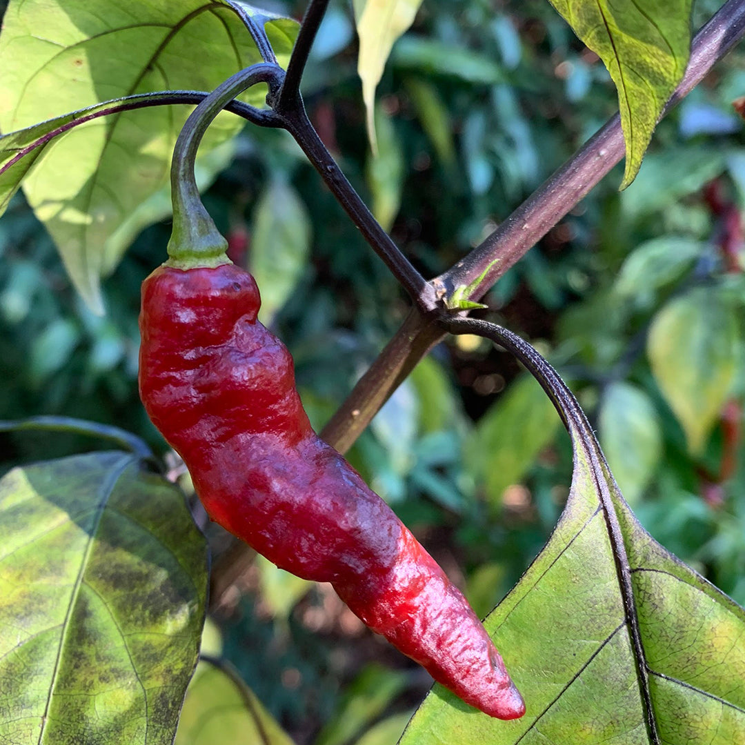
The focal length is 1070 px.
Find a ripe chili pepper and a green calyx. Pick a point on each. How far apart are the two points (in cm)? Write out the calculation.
Ripe chili pepper: at (282, 452), depth ≈ 14.2 cm
Green calyx: at (183, 183), depth ≈ 14.0 cm
Difference in the image plane ≈ 3.8 cm
Depth difference = 14.2 - 14.0 = 0.2 cm
Straight-line distance = √(difference in the image plane² + depth difference²) = √(3.8² + 0.2²) = 3.8 cm
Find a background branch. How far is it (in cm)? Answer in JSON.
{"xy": [359, 210], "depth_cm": 15.1}
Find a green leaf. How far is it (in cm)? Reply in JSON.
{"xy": [694, 359], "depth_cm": 34.1}
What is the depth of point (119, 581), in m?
0.165
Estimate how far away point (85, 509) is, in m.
0.177
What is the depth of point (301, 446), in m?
0.144
